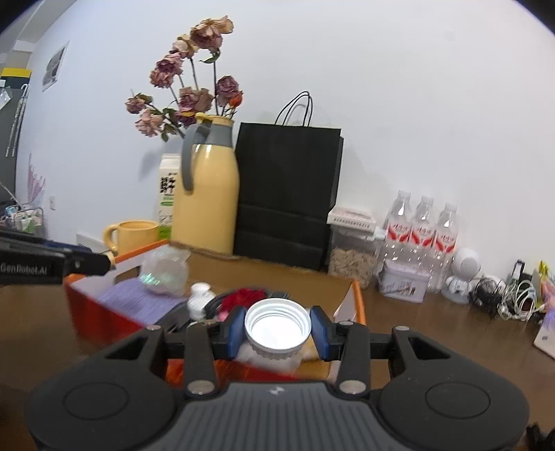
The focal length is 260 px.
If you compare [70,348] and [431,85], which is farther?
[431,85]

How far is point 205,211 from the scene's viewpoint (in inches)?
19.00

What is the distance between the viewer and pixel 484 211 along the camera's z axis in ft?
1.684

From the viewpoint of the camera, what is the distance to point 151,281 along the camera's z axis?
0.266 m

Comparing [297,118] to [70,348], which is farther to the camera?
[297,118]

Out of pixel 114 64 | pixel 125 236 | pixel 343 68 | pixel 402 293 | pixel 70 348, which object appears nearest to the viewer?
pixel 70 348

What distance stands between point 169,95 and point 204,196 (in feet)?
1.839

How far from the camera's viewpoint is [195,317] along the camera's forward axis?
287 mm

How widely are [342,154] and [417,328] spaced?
1.465 ft

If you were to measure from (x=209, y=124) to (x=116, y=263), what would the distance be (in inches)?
12.69

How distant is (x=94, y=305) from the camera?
20.8 cm

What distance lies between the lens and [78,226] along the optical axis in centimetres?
104.9

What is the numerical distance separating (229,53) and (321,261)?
69.4 cm

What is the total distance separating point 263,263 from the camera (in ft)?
1.305

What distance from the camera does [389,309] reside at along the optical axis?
1.484 feet

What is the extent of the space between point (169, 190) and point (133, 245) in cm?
19.5

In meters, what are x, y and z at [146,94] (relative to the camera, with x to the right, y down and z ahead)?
(-0.504, -0.597, 0.757)

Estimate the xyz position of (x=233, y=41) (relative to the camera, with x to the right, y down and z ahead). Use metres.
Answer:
(-0.143, -0.666, 0.614)

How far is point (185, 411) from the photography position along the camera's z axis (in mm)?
46

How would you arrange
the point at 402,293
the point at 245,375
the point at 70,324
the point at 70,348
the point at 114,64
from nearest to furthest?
the point at 245,375 < the point at 70,348 < the point at 70,324 < the point at 402,293 < the point at 114,64

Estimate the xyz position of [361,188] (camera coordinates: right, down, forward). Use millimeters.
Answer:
(210, -158, 617)

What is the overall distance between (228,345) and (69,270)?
0.355 feet

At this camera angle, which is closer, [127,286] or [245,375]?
[245,375]
